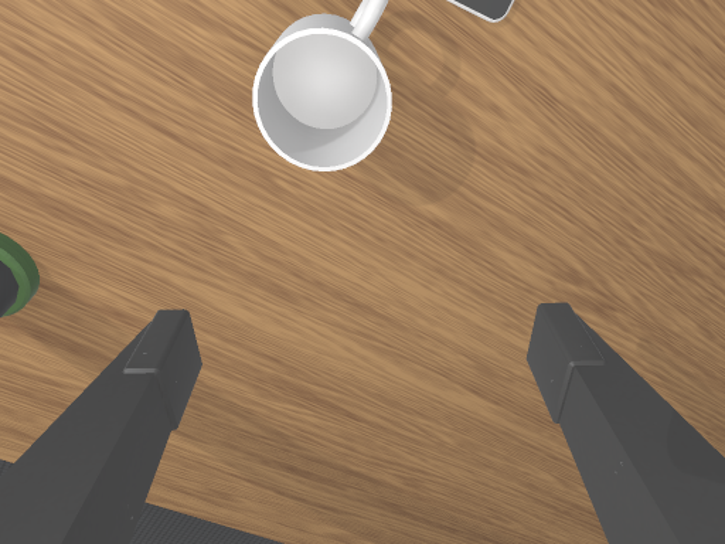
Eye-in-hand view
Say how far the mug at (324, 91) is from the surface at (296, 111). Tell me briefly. That's roughly 2.8 cm.
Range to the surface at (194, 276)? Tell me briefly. That's 47.5 cm.
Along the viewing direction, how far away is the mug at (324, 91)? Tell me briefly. Maybe 38.5 cm.
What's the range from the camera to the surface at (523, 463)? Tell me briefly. That's 65.5 cm.
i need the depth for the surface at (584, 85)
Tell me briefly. 39.6 cm from the camera.
